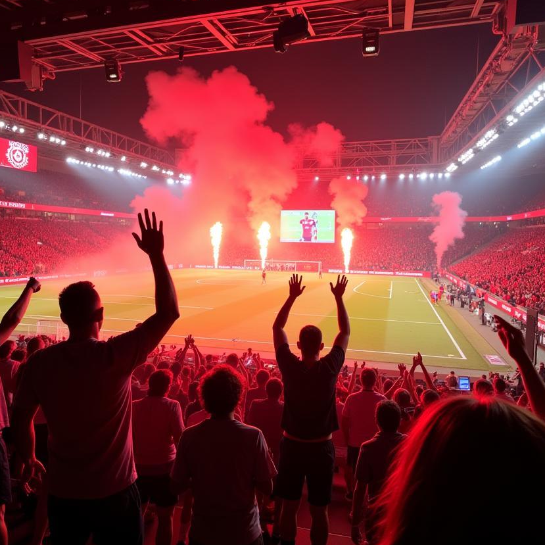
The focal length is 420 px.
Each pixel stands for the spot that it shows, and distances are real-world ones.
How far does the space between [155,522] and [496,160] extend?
170 ft

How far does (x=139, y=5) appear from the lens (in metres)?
8.33

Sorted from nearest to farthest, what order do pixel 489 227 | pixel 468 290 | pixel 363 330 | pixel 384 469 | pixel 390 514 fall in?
pixel 390 514
pixel 384 469
pixel 363 330
pixel 468 290
pixel 489 227

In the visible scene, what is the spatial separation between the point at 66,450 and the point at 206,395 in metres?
0.98

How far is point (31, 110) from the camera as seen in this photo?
4276 cm

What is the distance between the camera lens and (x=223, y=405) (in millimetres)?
2965

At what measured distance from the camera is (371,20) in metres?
8.87

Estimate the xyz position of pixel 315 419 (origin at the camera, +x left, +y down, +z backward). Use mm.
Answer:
(-414, 1409, -4053)

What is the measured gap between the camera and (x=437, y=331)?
23972 millimetres

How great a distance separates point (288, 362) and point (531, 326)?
12966 mm

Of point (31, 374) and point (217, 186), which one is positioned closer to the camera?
point (31, 374)

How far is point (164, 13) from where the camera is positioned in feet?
25.8

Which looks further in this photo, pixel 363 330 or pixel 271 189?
pixel 271 189

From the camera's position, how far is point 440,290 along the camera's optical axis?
35136 mm

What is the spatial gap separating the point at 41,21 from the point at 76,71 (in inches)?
1101

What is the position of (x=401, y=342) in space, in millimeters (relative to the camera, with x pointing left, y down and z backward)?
(-6503, 3527, -21474)

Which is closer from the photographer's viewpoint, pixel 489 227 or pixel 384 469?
pixel 384 469

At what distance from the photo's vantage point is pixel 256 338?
70.1 feet

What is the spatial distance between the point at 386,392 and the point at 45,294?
3210 cm

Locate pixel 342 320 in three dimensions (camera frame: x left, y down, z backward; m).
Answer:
(-0.78, 0.53, -4.70)

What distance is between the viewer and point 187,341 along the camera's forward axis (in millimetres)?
9630

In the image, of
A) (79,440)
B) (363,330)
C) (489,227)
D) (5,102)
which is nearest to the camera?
(79,440)

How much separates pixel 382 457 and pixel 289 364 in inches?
47.0
